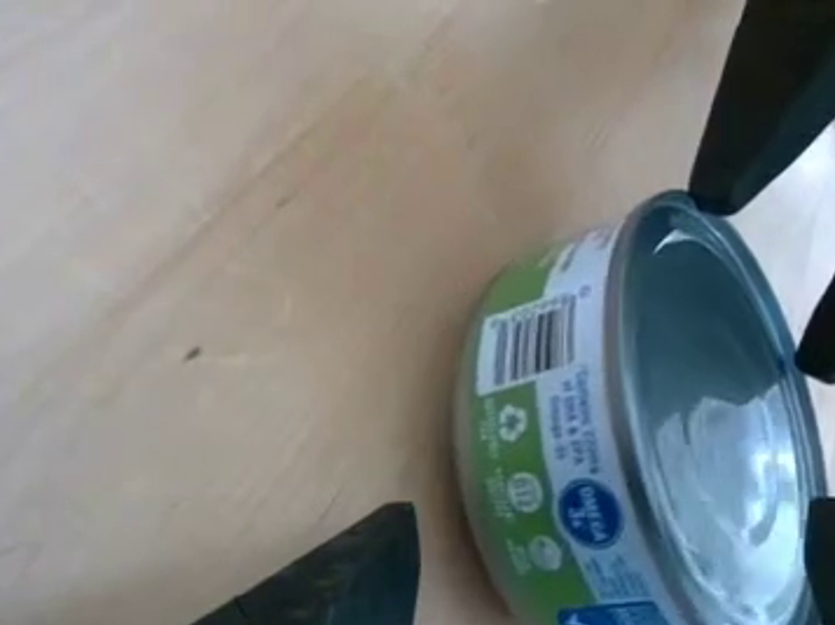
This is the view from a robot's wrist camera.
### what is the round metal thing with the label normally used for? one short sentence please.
it's normally used for storing and preserving food.

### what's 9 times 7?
63

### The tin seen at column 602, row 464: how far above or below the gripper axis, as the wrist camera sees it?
up by 8mm

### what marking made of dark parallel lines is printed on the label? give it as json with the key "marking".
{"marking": "barcode"}

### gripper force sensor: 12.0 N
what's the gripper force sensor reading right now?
12.0 N

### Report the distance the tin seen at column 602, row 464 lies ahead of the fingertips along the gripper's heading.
9mm

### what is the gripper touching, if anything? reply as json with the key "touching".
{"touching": "a round metal can"}

